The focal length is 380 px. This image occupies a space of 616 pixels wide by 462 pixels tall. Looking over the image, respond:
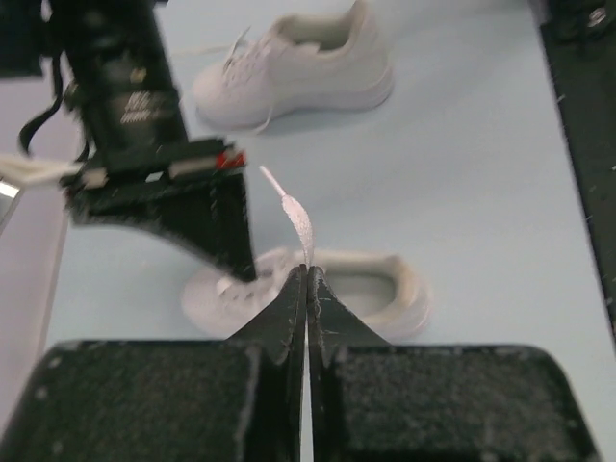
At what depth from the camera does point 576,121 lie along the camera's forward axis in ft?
1.241

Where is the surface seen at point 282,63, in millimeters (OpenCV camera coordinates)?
(-32, -188, 412)

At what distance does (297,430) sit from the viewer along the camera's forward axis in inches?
2.78

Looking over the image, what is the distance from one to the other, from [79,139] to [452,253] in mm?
651

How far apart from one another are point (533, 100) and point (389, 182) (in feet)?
0.574

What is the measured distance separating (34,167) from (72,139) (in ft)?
1.813

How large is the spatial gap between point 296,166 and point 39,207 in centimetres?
42.4

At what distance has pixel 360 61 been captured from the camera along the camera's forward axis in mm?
398

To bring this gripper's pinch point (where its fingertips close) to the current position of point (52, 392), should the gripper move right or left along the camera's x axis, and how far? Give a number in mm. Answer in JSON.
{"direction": "left", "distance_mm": 20}

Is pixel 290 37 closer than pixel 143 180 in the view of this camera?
No

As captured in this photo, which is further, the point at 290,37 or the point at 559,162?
the point at 290,37

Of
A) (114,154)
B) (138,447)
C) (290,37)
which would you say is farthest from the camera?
(290,37)

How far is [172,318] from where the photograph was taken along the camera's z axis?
485 mm

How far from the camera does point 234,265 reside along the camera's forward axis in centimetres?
26.2

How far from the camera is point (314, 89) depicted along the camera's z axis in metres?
0.442

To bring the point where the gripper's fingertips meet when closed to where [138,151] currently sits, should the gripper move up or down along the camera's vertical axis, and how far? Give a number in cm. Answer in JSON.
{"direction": "up", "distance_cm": 6.2}

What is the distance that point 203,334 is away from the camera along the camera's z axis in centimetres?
46.3

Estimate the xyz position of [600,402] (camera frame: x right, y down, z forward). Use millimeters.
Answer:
(242, 141, 312)

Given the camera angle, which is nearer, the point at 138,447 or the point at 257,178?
the point at 138,447

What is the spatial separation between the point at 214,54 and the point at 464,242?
1.582ft

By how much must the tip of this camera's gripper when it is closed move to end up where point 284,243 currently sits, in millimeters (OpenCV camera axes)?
(-31, -6, 309)

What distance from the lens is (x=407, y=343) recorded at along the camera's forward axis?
0.377m

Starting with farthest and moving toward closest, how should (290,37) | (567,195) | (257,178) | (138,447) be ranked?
(257,178) → (290,37) → (567,195) → (138,447)

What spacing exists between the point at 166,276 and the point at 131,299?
0.209 feet

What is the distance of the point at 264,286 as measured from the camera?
346 mm

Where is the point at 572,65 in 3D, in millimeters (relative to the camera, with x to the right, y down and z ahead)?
(277, -178, 395)

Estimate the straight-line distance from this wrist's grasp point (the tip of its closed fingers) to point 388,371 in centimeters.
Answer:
11.7
